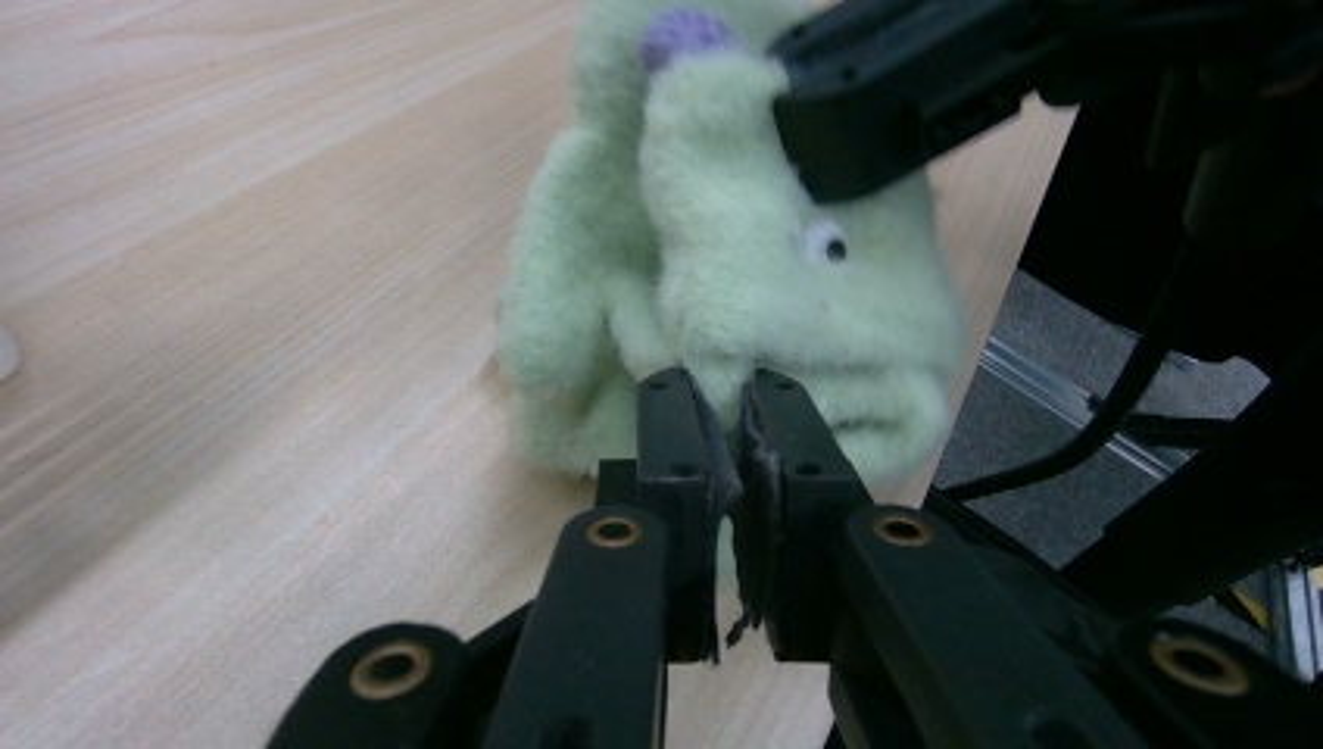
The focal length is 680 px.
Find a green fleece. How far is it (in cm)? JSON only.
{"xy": [734, 235], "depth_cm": 11.4}
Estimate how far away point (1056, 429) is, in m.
1.152
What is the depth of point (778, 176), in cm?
11.6
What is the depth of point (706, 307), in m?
0.114
